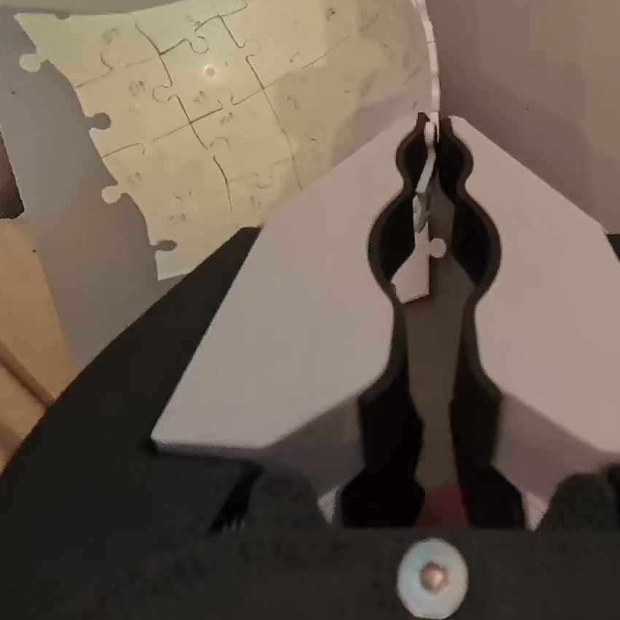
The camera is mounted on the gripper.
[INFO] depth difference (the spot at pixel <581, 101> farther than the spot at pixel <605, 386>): 6.9 cm
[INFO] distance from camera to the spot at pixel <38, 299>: 39.6 cm
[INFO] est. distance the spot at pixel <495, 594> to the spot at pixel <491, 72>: 14.3 cm
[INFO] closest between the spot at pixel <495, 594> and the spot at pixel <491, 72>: the spot at pixel <495, 594>
